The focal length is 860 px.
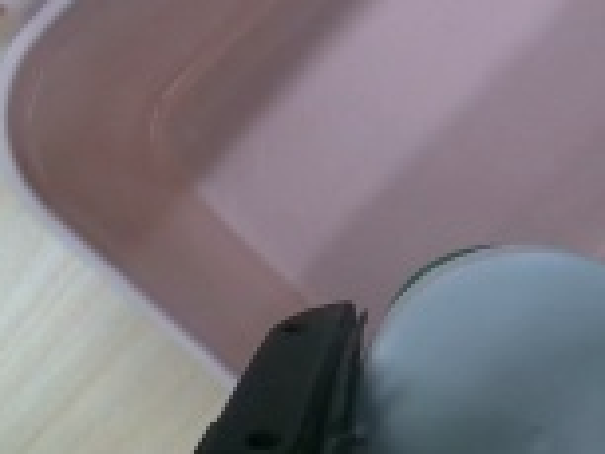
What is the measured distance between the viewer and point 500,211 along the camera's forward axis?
0.988 feet

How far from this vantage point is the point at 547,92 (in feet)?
0.973

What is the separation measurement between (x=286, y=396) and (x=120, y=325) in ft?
0.774

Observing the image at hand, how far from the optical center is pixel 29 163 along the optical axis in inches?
7.29

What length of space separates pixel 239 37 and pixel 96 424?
0.470 ft

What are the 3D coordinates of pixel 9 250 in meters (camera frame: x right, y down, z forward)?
(-0.096, 0.009, 0.308)

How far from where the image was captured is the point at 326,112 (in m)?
0.300

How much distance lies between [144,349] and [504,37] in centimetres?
16.5

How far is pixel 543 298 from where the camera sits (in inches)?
3.50

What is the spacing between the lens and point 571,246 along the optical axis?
30.1cm

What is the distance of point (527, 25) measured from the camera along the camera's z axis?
0.966 ft

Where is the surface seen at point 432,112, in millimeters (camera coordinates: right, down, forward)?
(46, -39, 299)

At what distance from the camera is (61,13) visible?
0.580 feet

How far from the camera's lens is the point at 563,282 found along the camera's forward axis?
0.089 meters

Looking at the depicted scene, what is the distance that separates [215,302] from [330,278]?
0.291ft

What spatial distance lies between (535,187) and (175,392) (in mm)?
148

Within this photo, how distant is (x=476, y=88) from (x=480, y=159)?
0.024 metres

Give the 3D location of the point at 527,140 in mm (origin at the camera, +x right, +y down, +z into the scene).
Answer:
(80, -31, 298)
